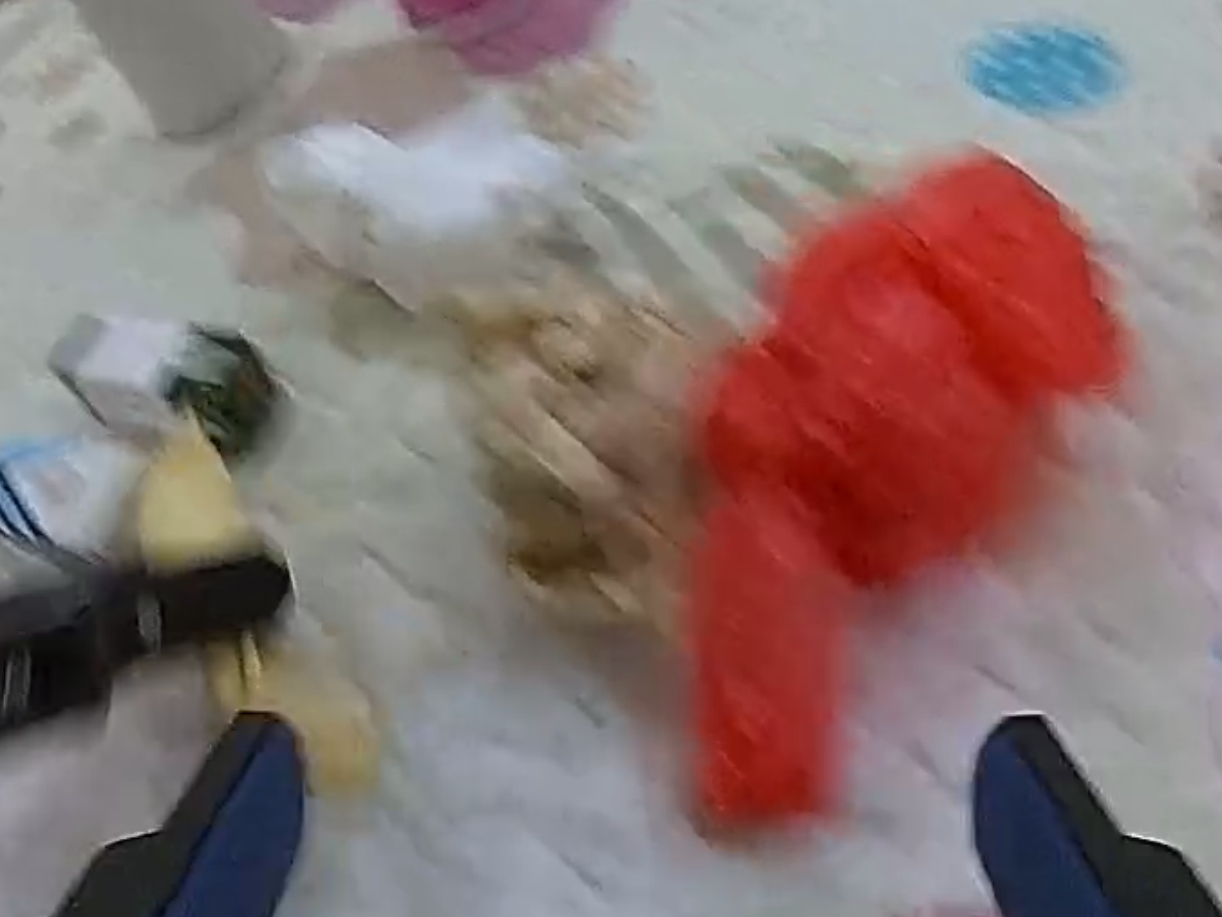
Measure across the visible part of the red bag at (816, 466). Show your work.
Actual span ≈ 5.4 cm
Opposite edges: (697, 385), (952, 560)
Span in the image = √((952 - 697)² + (560 - 385)²) = 309 px
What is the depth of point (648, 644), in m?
0.210
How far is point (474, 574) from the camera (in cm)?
23.3
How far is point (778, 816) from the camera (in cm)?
18.1
